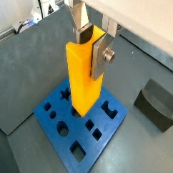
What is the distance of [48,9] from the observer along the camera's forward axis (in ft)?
1.841

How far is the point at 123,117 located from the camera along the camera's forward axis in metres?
0.363

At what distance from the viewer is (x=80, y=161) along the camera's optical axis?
34.5 centimetres

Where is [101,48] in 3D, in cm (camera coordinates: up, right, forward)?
(2.9, 1.6, 11.6)

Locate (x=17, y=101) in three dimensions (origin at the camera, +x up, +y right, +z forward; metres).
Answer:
(-0.041, -0.245, 0.386)

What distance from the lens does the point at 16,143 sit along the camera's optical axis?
373mm

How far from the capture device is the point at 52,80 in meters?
0.454

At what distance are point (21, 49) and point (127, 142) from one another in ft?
1.413

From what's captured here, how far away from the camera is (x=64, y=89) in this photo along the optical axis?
0.413 meters

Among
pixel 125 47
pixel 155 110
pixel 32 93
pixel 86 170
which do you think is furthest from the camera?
pixel 125 47

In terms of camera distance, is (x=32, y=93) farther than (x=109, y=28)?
Yes

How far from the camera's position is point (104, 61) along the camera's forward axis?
0.124 meters

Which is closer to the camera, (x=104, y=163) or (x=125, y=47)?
(x=104, y=163)

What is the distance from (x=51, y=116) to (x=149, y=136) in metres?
0.339

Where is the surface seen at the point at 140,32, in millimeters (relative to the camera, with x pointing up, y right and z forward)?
(24, 32, 68)

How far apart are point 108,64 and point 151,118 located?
24.7 centimetres

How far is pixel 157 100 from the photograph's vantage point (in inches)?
17.36

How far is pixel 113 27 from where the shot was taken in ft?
0.343

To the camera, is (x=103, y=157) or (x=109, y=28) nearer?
(x=109, y=28)

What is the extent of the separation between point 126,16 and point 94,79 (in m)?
0.077

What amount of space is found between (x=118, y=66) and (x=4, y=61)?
45.3cm

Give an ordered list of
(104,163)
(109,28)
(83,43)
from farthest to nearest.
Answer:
(104,163) → (83,43) → (109,28)

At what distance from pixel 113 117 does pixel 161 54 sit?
34.5 cm
